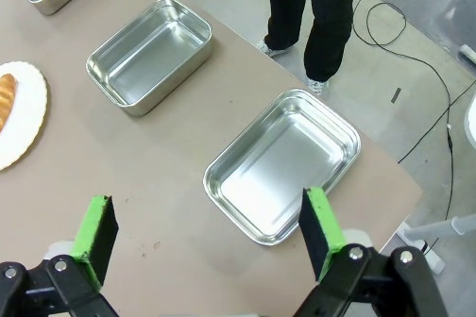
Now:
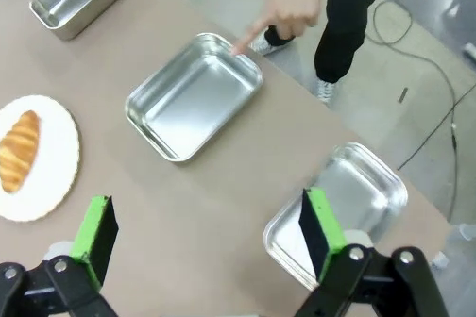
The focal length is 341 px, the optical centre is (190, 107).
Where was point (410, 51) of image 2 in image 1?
[404, 52]
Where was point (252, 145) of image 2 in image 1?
[205, 100]
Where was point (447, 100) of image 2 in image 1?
[442, 101]
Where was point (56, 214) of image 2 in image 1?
[20, 165]
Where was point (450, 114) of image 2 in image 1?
[446, 115]
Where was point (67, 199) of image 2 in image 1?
[31, 151]
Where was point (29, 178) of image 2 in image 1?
[2, 134]
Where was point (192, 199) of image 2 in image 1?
[144, 150]
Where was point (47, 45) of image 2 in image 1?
[31, 20]
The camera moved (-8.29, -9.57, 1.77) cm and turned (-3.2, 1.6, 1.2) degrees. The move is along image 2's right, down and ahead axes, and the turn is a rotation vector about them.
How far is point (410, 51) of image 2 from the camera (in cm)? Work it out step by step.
In image 1: (404, 52)
Lens distortion: too large to triangulate
Depth by eye ≈ 141.1 cm
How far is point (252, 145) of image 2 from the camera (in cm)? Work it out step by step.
In image 1: (205, 100)
Lens distortion: small
Corrected for the turn = (205, 100) rotated by (3.2, -1.6, -1.2) degrees = (195, 81)
Shift in y = 81 − 145 = -64 px
Pixels from centre = 81 − 107 = -26 px
Depth = (focal length × move down − pixels from centre × move ahead) / shift = (341 × (-9.57) − (-26) × 1.77) / (-64) = (-3263.37 − (-46.02)) / (-64) = -3217.35 / (-64) = 50.3 cm
